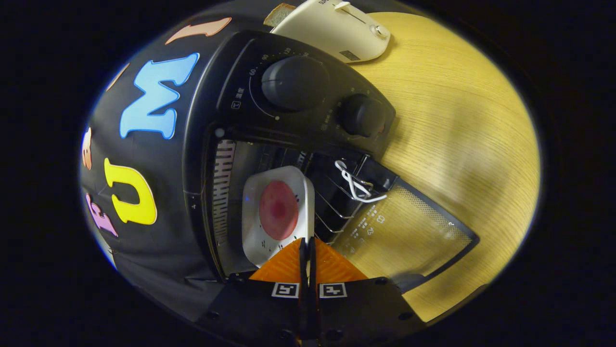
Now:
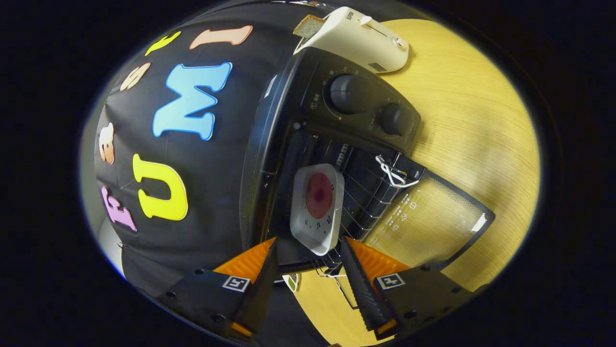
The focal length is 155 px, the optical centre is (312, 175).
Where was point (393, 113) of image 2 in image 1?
[357, 108]
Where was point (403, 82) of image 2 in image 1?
[379, 72]
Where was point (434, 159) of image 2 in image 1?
[409, 162]
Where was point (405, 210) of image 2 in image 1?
[372, 224]
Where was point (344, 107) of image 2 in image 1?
[278, 103]
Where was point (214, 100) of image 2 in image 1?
[177, 95]
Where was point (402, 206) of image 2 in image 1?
[368, 218]
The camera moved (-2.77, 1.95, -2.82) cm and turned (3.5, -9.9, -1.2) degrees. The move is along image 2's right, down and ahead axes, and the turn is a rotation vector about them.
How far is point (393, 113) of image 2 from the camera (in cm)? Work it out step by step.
Match in image 1: (357, 108)
Lens distortion: too large to triangulate
Estimated depth ≈ 11.8 cm
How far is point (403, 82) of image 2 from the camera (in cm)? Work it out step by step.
Match in image 1: (379, 72)
Lens distortion: too large to triangulate
Estimated depth ≈ 19.6 cm
